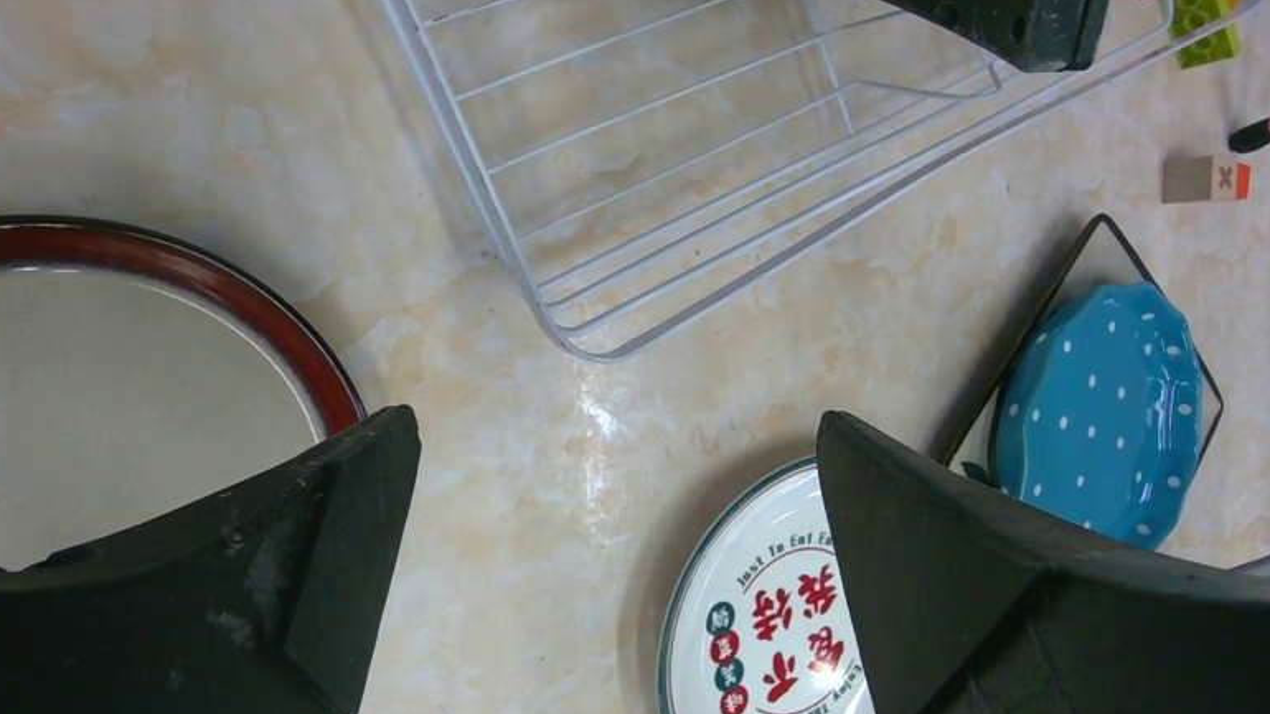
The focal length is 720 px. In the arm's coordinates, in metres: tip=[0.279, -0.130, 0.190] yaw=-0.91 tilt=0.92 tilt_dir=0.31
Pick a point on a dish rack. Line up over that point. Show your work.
Dish rack: at (685, 127)
Going straight down, the gripper lands at: (445, 373)
Gap right in the image ≈ 0.115 m
Gap up in the image ≈ 0.117 m
Image right, in the arm's axes = (cos(yaw), sin(yaw)) = (cos(-0.91), sin(-0.91)) = (0.614, -0.790)
Image up, in the arm's axes = (-sin(yaw), cos(yaw)) = (0.790, 0.614)
Move = gap right × image right + gap up × image up = 0.115 × (0.614, -0.790) + 0.117 × (0.790, 0.614) = (0.163, -0.019) m
Goal = tip + move = (0.279, -0.130) + (0.163, -0.019) = (0.442, -0.149) m
Length of the move = √(0.163² + (-0.019)²) = 0.164 m
Lined up before moving (within 0.02 m)? 0.164 ≥ 0.02, so no
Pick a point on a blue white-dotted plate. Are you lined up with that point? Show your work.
Blue white-dotted plate: at (1097, 437)
Going straight down, the gripper lands at: (445, 373)
Gap right in the image ≈ 0.411 m
Gap up in the image ≈ -0.052 m
Image right, in the arm's axes = (cos(yaw), sin(yaw)) = (cos(-0.91), sin(-0.91)) = (0.614, -0.790)
Image up, in the arm's axes = (-sin(yaw), cos(yaw)) = (0.790, 0.614)
Move = gap right × image right + gap up × image up = 0.411 × (0.614, -0.790) + (-0.052) × (0.790, 0.614) = (0.211, -0.357) m
Goal = tip + move = (0.279, -0.130) + (0.211, -0.357) = (0.490, -0.487) m
Length of the move = √(0.211² + (-0.357)²) = 0.415 m
Lined up (within 0.02 m)? 0.415 ≥ 0.02, so no
